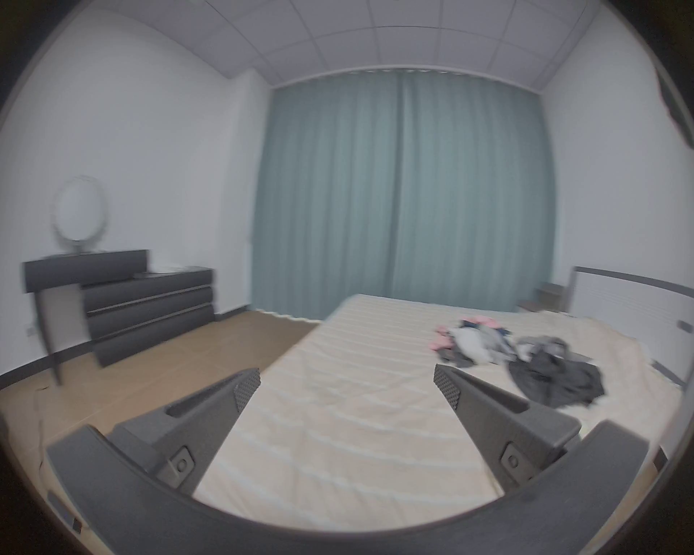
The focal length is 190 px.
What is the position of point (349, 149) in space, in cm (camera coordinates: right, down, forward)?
(2.6, -125.4, 160.8)

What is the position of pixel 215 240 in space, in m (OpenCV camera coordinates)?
(-1.268, -0.359, 1.578)

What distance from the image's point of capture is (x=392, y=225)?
5.344ft

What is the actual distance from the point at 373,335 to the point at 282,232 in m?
1.54

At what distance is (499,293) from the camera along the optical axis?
1463 mm

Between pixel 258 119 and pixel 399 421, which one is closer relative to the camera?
pixel 399 421

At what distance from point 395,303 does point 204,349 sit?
5.006 feet

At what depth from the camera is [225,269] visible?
5.692 ft

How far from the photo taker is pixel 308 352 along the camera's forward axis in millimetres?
645

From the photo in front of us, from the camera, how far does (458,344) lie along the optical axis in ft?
2.02

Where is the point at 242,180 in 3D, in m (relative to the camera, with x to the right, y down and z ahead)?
(-1.104, -1.038, 1.699)

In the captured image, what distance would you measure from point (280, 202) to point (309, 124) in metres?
0.92

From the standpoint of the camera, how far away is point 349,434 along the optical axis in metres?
0.31

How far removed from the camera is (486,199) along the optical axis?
137.3 cm

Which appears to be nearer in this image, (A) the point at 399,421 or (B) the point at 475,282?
(A) the point at 399,421

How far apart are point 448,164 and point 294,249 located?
172.2 cm

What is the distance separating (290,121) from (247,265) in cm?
172.7

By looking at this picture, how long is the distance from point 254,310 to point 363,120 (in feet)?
8.03

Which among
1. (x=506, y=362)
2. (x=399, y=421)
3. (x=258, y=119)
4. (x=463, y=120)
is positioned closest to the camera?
(x=399, y=421)

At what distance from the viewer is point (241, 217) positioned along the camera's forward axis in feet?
5.95

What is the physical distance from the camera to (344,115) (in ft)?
5.09

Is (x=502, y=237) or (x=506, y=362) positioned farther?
(x=502, y=237)

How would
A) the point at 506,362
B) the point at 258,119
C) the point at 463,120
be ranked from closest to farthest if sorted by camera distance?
the point at 506,362, the point at 463,120, the point at 258,119
